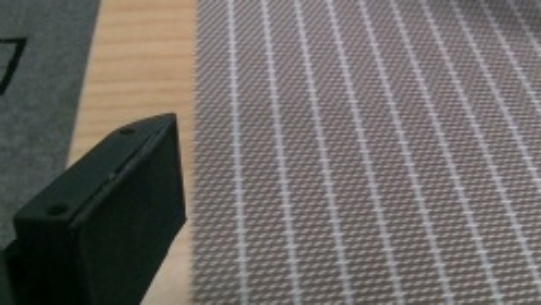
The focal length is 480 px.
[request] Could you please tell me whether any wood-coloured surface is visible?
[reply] Yes, it is.
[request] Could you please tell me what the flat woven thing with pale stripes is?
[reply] It looks like a woven placemat or table mat.
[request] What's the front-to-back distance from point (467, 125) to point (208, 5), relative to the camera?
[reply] approx. 32 mm
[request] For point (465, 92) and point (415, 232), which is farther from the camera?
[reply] point (465, 92)
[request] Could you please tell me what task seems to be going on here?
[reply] Unclear; no object is being handled
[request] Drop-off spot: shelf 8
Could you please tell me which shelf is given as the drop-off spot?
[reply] Shelf 8
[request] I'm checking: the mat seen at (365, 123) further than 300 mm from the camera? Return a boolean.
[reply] false
